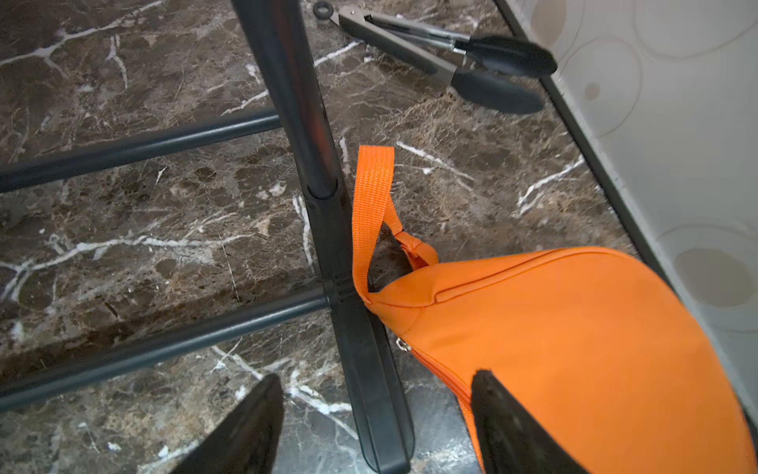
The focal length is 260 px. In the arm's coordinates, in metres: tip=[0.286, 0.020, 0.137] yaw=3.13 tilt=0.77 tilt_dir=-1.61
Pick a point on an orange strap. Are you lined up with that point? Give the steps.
Orange strap: pixel (375, 211)
Going straight down, the gripper lands at: (374, 358)
Error right in the picture ≈ -0.001 m
Error up in the picture ≈ 0.090 m
Picture right, in the arm's axes = (cos(yaw), sin(yaw)) = (cos(3.13), sin(3.13)) = (-1.000, 0.012)
Picture up, in the arm's axes = (-sin(yaw), cos(yaw)) = (-0.012, -1.000)
Move = error right · picture right + error up · picture up = -0.001 · (-1.000, 0.012) + 0.090 · (-0.012, -1.000) = (0.000, -0.090) m
Target = tip + move = (0.286, 0.020) + (0.000, -0.090) = (0.286, -0.070) m
Length of the move = √(0.000² + (-0.090)²) = 0.090 m
Lined up (within 0.02 m)? 0.090 ≥ 0.02, so no
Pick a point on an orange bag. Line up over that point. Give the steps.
Orange bag: pixel (582, 333)
Going straight down, the gripper lands at: (374, 358)
Error right in the picture ≈ 0.145 m
Error up in the picture ≈ 0.018 m
Picture right, in the arm's axes = (cos(yaw), sin(yaw)) = (cos(3.13), sin(3.13)) = (-1.000, 0.012)
Picture up, in the arm's axes = (-sin(yaw), cos(yaw)) = (-0.012, -1.000)
Move = error right · picture right + error up · picture up = 0.145 · (-1.000, 0.012) + 0.018 · (-0.012, -1.000) = (-0.145, -0.016) m
Target = tip + move = (0.286, 0.020) + (-0.145, -0.016) = (0.141, 0.004) m
Length of the move = √((-0.145)² + (-0.016)²) = 0.146 m
Lined up already (within 0.02 m)? 0.146 ≥ 0.02, so no
